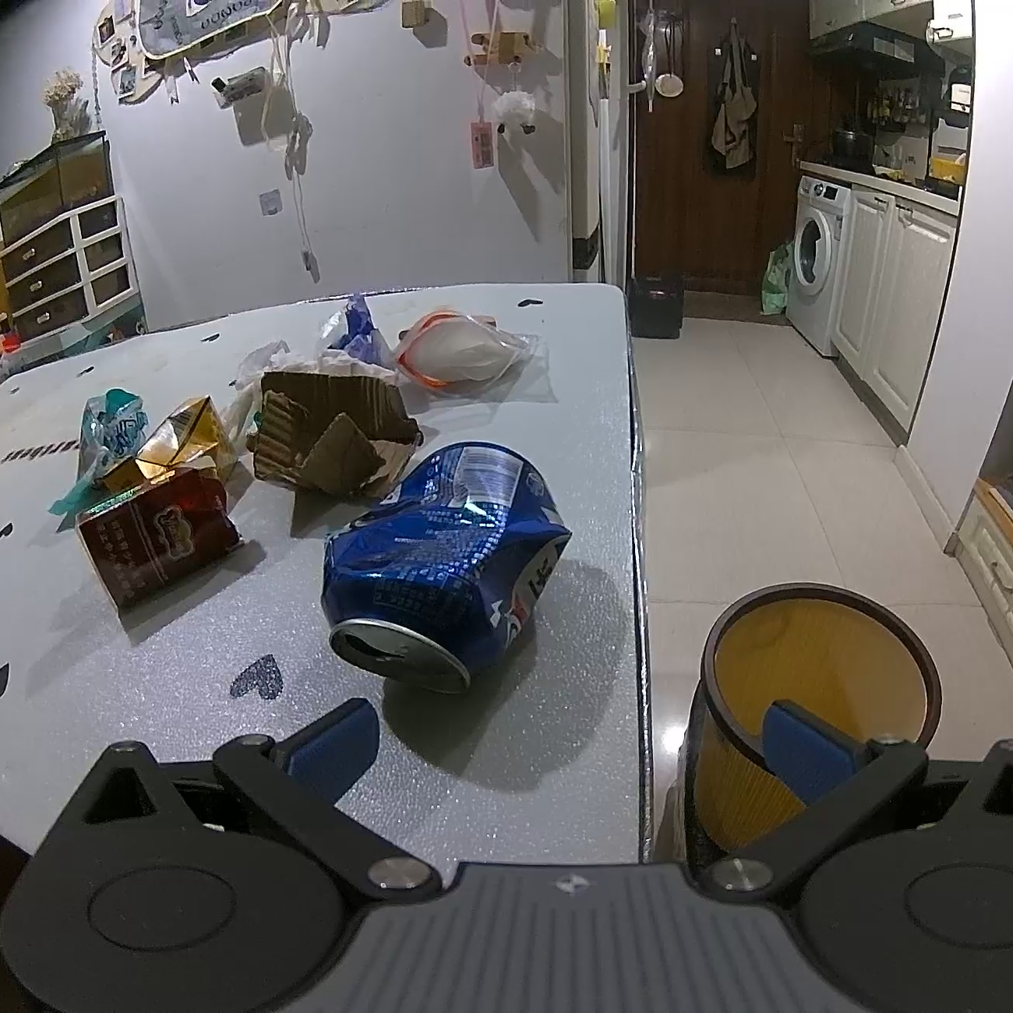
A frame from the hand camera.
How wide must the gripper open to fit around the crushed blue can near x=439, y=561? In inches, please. 4.3
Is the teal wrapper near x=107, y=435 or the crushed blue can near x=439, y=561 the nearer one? crushed blue can
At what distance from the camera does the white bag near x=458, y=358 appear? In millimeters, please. 410
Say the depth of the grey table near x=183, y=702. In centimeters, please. 21.5
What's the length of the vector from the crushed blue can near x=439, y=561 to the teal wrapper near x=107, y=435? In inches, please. 13.6
